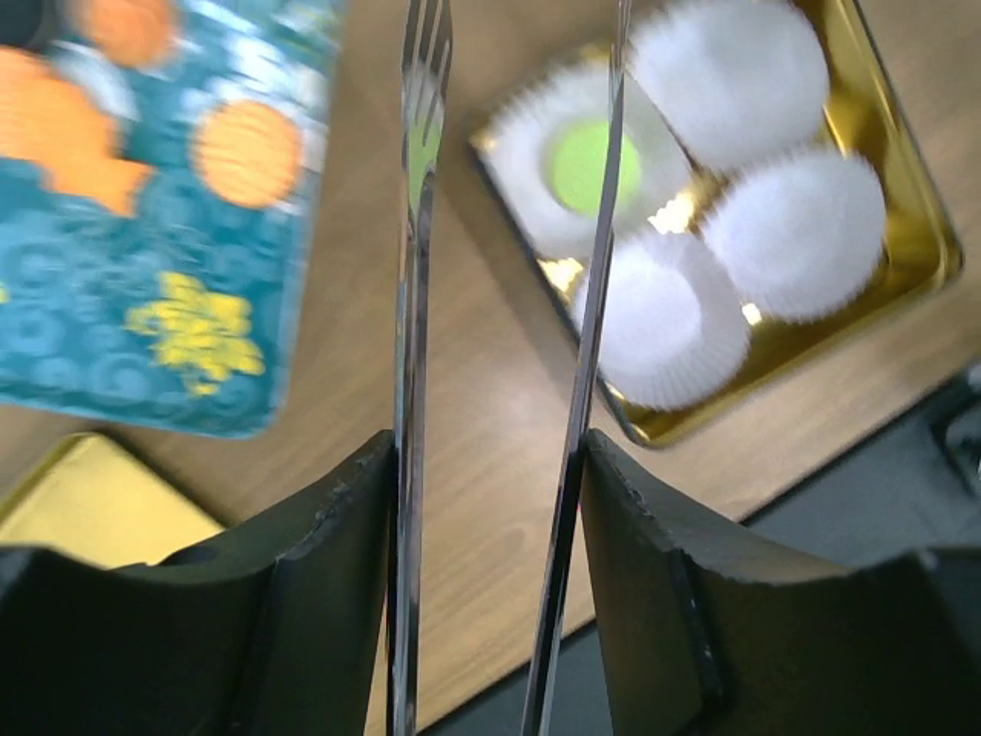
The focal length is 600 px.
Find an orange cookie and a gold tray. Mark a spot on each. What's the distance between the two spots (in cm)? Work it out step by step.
Orange cookie: at (247, 144), depth ≈ 27.6 cm
Gold tray: at (863, 118), depth ≈ 27.7 cm
Offset in the image plane ≈ 28.7 cm
Depth offset = 27.7 - 27.6 = 0.1 cm
Distance = √(offset in the image plane² + depth offset²) = √(28.7² + 0.1²) = 28.7 cm
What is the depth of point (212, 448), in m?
0.31
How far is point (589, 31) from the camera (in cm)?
28.9
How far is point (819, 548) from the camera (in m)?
0.34
